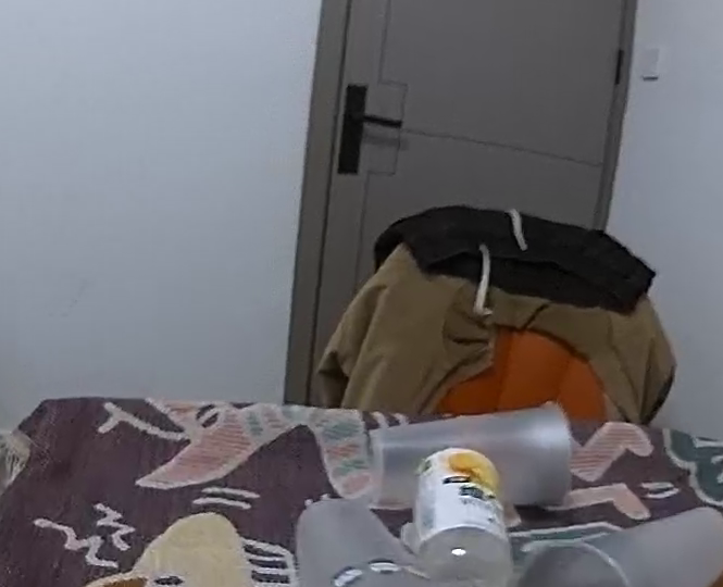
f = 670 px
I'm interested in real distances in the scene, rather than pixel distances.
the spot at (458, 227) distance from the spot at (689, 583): 0.90 m
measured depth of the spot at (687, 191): 1.54 m
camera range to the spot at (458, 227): 1.20 m
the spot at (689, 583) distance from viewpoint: 0.35 m
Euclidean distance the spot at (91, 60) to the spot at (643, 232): 1.54 m
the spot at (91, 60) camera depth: 1.59 m
